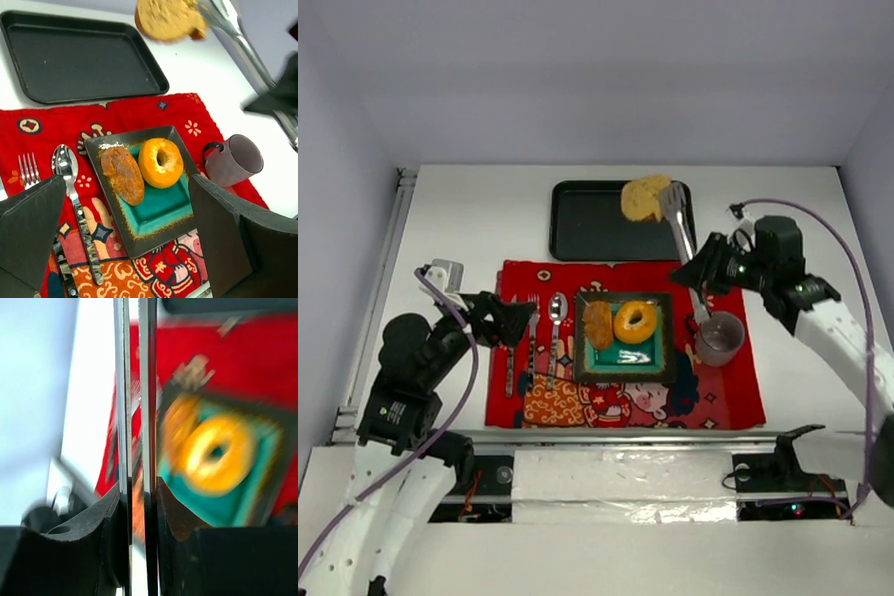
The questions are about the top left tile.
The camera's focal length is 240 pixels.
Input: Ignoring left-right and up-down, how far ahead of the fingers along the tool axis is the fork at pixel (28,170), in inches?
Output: 4.8
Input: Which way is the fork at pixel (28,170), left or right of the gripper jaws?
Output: left
